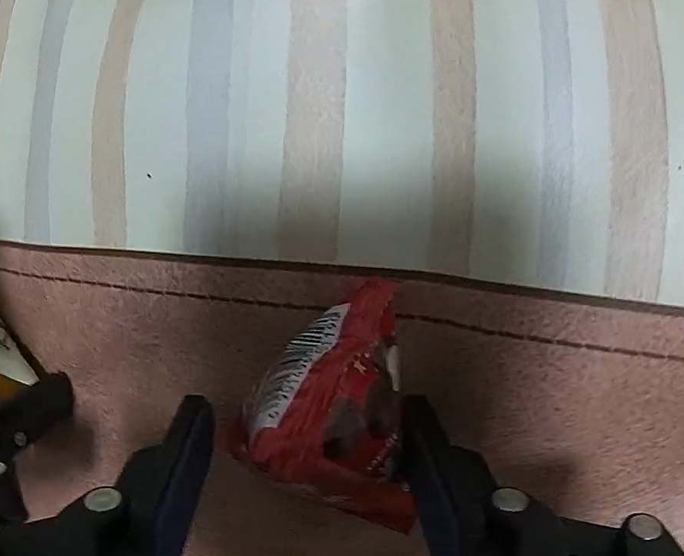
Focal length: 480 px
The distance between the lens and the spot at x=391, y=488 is 10.2 centimeters.
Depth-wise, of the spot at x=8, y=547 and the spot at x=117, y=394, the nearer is the spot at x=8, y=547.
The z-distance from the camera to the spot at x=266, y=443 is 9.5 centimeters.
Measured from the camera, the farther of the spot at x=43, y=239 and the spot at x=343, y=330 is the spot at x=43, y=239.
